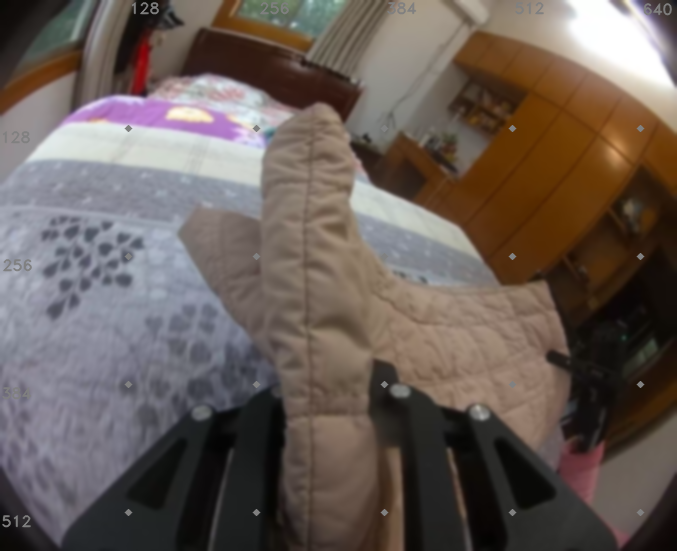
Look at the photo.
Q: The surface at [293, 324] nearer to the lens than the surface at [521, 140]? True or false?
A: true
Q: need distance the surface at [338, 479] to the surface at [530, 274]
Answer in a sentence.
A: My estimate is 1.90 metres.
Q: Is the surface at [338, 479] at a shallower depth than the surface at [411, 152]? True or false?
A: true
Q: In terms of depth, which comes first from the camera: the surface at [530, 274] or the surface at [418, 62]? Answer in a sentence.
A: The nearer one is the surface at [530, 274].
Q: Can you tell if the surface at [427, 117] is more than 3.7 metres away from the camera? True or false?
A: false
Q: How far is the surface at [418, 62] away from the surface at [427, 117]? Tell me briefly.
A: Around 0.74 metres, point to point.
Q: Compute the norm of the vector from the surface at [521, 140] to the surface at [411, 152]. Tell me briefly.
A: ~1.30 metres
